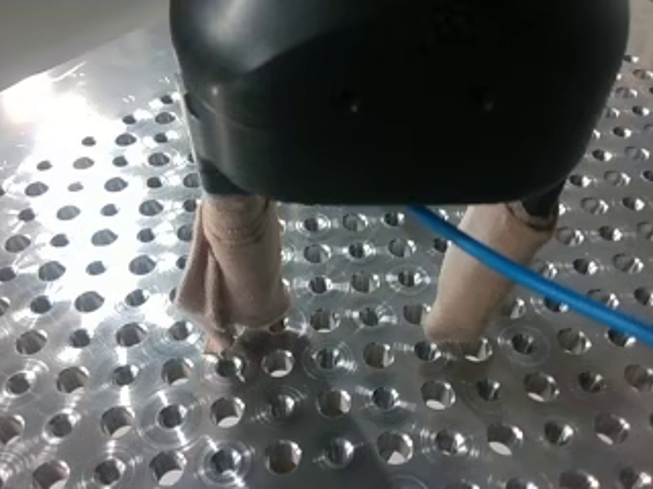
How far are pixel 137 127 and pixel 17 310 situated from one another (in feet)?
0.32

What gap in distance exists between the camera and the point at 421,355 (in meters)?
0.18

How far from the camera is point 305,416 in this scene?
0.16 metres

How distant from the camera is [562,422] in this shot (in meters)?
0.16

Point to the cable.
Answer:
(582,306)

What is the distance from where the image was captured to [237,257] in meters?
0.14

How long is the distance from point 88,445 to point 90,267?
6.5 centimetres

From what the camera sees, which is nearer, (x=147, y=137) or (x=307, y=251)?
(x=307, y=251)

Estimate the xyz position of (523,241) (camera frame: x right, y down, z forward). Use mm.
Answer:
(43, -1, 134)

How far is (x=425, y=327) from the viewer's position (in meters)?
0.18

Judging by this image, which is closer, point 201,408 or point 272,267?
point 272,267

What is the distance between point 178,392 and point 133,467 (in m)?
0.02

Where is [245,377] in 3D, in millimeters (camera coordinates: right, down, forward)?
(-22, 37, 171)

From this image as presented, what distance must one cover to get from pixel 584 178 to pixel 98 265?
176 millimetres

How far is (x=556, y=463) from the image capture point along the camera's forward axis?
0.15 metres

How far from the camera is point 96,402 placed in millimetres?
167

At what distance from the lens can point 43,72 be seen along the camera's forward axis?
0.954 feet

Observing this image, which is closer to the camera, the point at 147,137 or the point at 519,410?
the point at 519,410
